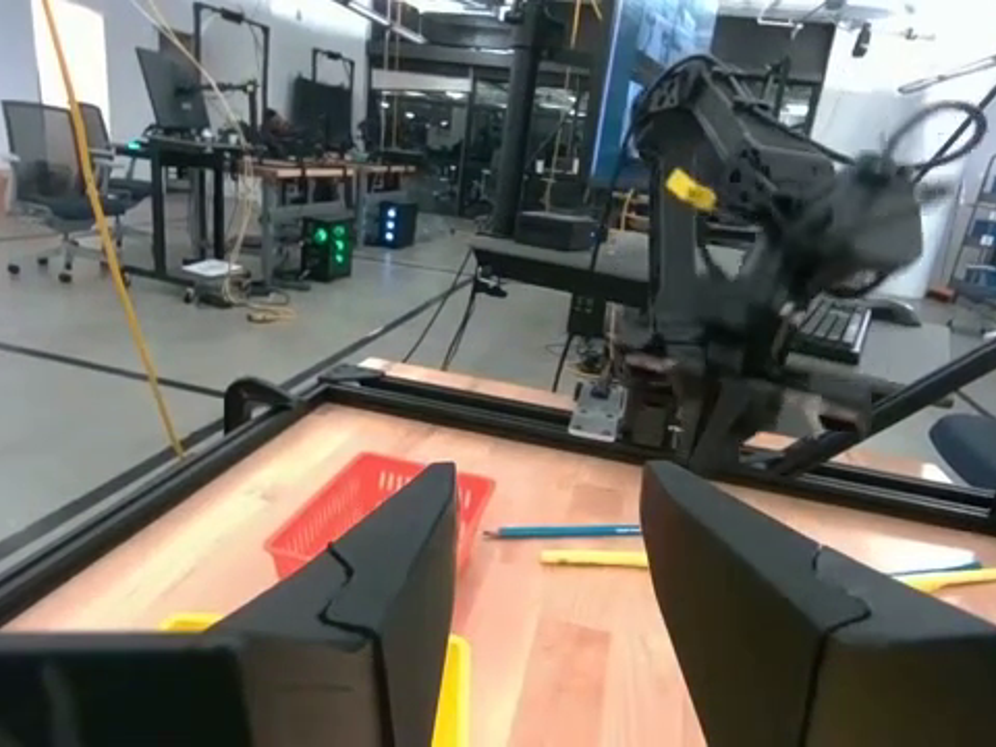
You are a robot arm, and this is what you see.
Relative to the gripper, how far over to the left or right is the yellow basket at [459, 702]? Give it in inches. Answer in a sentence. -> The lateral move that lines the hand up with the yellow basket at [459, 702] is 1.1 inches left.
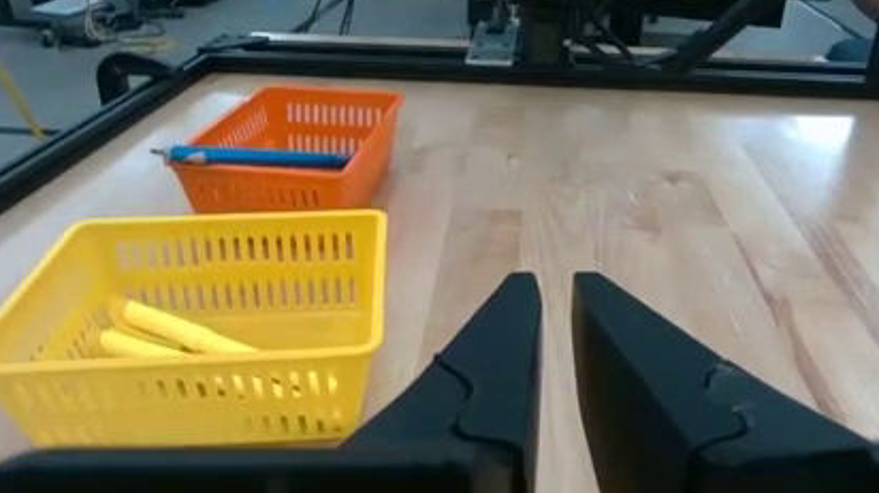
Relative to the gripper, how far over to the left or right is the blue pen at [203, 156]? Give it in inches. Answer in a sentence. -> The lateral move that lines the hand up with the blue pen at [203, 156] is 7.2 inches left.
